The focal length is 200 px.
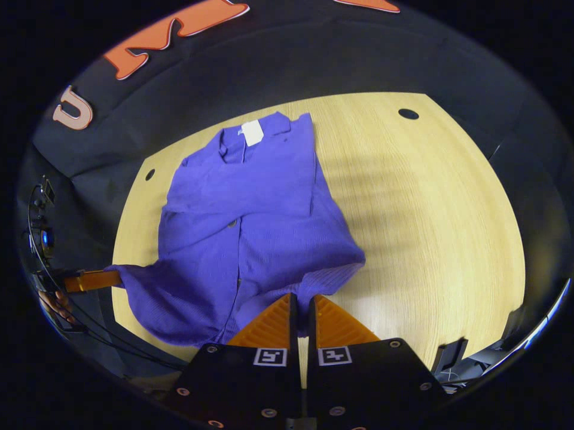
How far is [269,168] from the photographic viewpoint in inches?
15.14

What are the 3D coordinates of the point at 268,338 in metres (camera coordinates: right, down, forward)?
(-0.011, 0.074, 0.082)

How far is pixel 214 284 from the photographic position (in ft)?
0.956

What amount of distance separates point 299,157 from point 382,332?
38.2 cm

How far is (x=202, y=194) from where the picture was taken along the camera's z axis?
1.305ft

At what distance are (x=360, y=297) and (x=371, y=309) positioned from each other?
2.6 centimetres

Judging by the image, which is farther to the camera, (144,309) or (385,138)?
(385,138)

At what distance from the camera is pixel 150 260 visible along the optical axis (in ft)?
1.311

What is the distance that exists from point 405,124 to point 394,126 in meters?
0.034

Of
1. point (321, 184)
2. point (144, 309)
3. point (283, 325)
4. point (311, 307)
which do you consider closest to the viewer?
point (283, 325)

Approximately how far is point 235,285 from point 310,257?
0.128 meters

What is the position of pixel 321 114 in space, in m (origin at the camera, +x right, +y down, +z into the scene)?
(0.088, -0.298, 0.439)

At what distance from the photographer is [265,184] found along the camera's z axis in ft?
1.188

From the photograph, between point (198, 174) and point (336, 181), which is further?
point (198, 174)

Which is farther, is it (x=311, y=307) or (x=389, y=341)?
(x=311, y=307)

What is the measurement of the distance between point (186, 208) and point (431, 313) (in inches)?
19.70

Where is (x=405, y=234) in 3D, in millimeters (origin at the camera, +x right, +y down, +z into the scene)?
(182, 33, 258)

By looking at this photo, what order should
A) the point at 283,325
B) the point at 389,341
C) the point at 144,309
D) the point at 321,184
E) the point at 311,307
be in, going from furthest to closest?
the point at 321,184, the point at 144,309, the point at 311,307, the point at 283,325, the point at 389,341

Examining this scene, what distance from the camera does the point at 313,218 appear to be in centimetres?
30.4

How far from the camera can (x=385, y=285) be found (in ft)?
0.767

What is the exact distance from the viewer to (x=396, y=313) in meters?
0.209

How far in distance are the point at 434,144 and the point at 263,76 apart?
0.459 m

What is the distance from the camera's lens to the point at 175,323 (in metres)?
0.218
